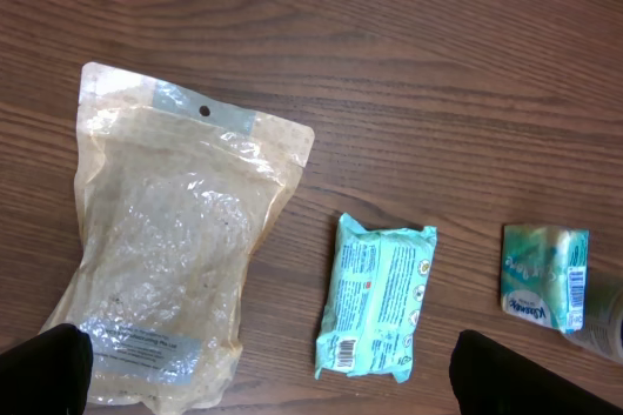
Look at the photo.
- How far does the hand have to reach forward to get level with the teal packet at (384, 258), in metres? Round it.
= 0.17
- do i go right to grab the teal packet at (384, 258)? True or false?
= True
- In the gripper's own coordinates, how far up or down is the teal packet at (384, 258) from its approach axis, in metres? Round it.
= down by 0.08
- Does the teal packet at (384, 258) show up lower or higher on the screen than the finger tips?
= Higher
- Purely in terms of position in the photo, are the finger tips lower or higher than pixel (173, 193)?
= Lower
